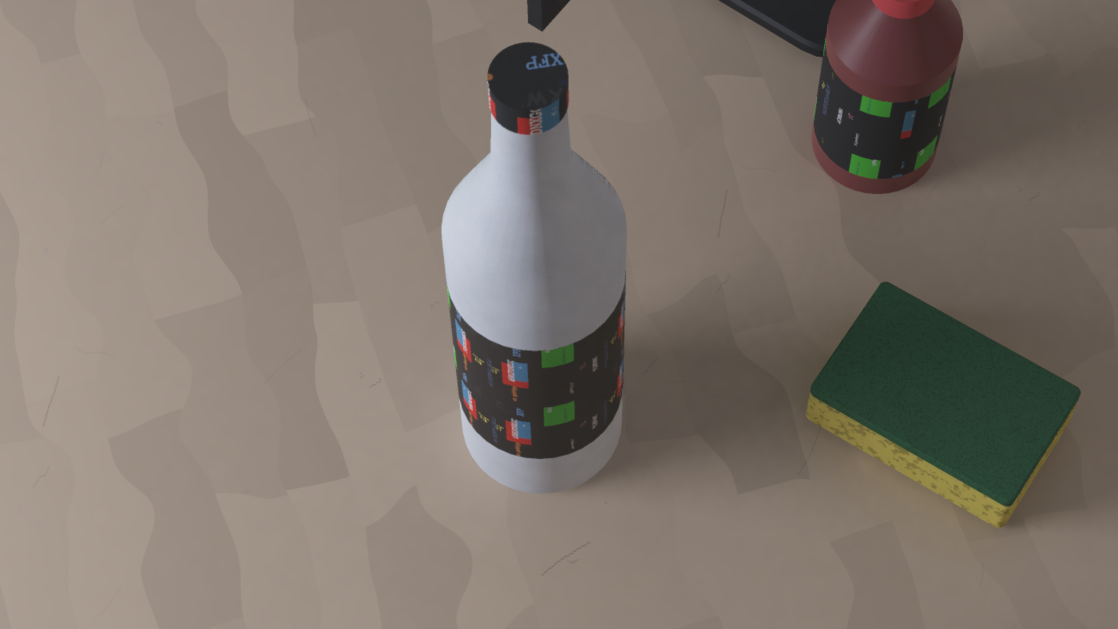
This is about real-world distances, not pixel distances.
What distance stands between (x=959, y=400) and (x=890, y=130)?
0.135 metres

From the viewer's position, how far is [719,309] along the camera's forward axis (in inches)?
48.12

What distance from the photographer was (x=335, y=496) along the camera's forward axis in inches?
46.42

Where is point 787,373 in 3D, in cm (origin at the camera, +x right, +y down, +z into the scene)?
(11.0, 2.8, 120.6)

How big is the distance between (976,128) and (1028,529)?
21.8 cm

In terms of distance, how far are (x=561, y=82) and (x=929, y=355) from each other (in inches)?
12.51

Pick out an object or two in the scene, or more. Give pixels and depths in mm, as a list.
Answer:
- sponge (941, 404): 1162 mm

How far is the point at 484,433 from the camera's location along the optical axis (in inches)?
44.92

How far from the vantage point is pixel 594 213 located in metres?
1.002

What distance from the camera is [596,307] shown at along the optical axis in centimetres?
103.2

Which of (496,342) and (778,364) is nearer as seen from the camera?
(496,342)

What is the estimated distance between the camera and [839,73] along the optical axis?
46.41 inches

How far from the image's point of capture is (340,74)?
128.7 centimetres

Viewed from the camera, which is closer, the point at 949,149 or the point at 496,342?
the point at 496,342

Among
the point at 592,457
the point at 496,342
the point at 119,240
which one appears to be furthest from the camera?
the point at 119,240

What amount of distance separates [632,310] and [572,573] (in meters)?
0.140

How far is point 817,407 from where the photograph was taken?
1176 millimetres

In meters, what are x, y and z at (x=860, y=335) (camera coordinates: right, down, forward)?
(0.141, 0.010, 1.179)
